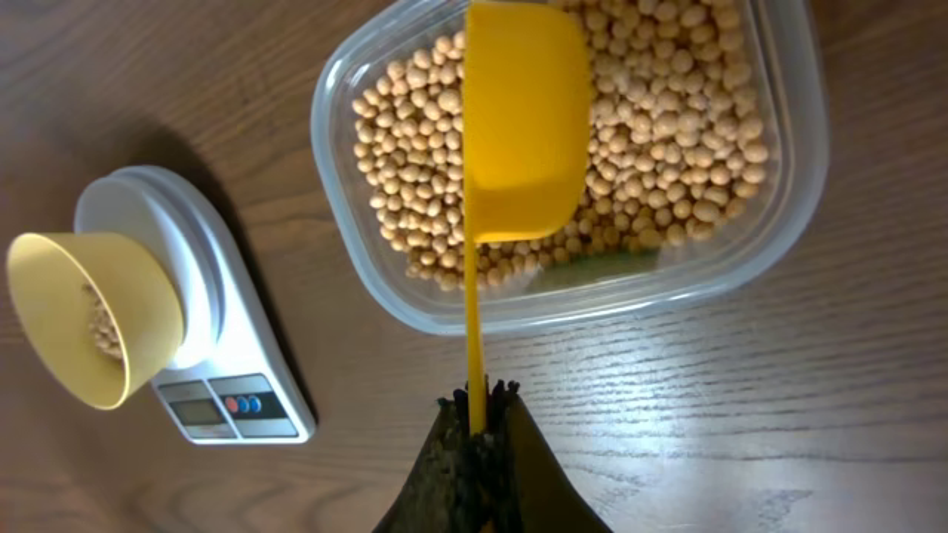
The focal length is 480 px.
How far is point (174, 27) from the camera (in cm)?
30.0
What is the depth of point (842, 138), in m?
0.17
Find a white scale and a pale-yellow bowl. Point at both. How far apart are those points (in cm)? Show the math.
White scale: pixel (225, 385), depth ≈ 35.3 cm
Pale-yellow bowl: pixel (64, 345), depth ≈ 33.4 cm
Offset in the image plane ≈ 11.0 cm
Depth offset = 35.3 − 33.4 = 1.9 cm
Total distance = √(offset in the image plane² + depth offset²) = √(11.0² + 1.9²) = 11.2 cm
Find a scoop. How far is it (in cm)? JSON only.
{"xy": [525, 96], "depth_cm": 11.1}
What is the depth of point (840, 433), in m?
0.20
